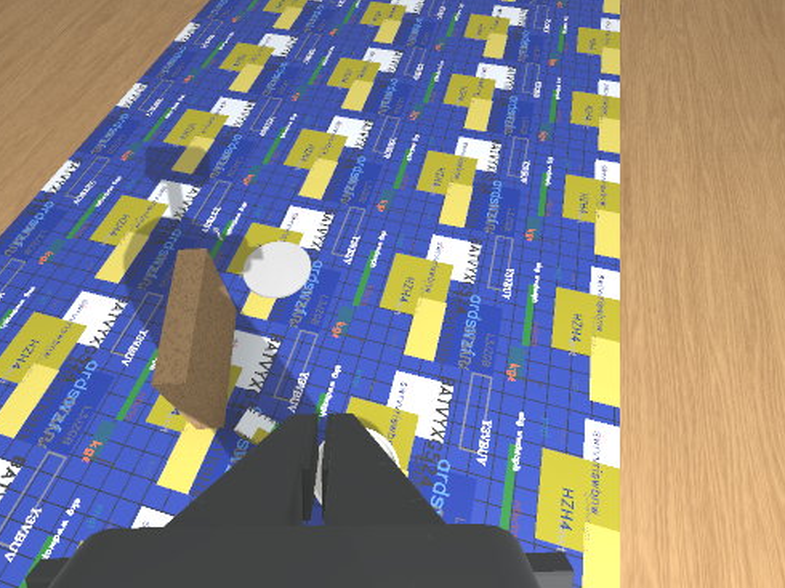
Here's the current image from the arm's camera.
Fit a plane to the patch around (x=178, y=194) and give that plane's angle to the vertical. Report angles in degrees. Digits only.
90
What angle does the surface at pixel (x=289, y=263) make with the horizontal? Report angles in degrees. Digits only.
0
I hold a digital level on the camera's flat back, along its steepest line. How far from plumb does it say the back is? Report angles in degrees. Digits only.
57
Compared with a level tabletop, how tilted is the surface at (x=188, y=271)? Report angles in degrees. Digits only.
0
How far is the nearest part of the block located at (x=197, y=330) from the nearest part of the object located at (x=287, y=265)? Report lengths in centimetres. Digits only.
3.1
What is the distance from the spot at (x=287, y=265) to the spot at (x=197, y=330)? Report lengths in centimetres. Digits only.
19.3
